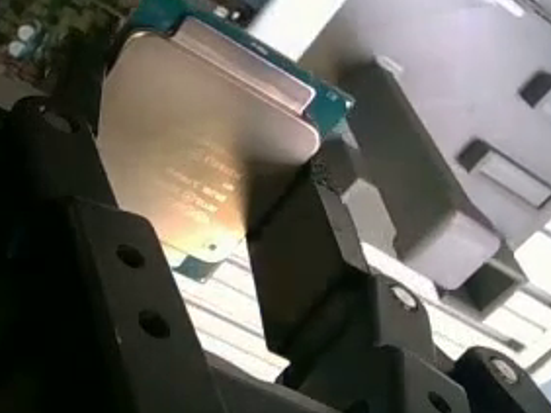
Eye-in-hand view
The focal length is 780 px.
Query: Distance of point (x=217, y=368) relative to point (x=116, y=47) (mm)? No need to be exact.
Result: Somewhere around 68 millimetres.
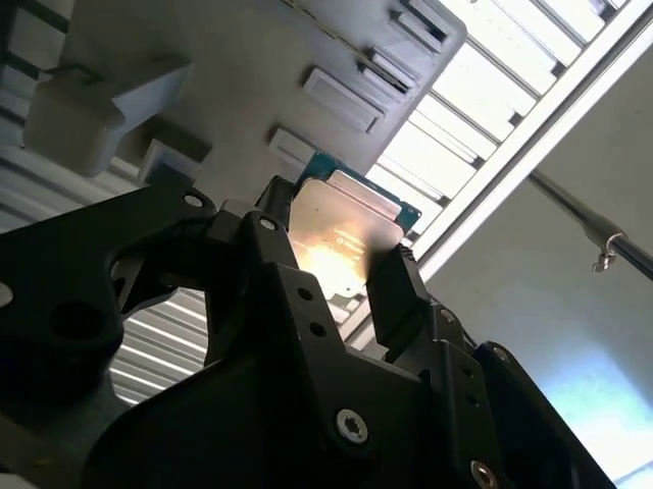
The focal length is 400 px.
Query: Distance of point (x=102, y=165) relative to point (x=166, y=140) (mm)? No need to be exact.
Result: Somewhere around 110 millimetres.
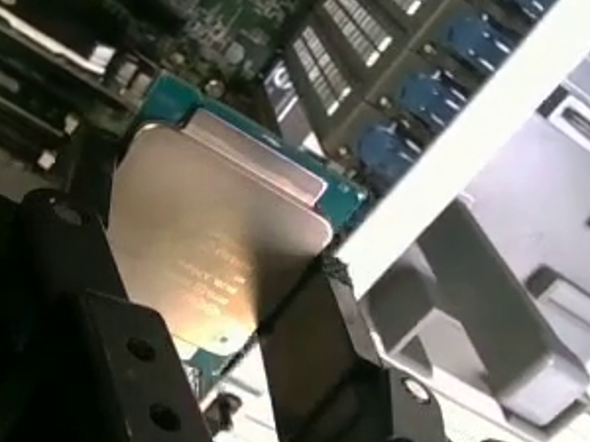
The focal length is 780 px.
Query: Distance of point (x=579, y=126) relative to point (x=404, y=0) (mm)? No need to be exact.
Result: Somewhere around 160 millimetres.
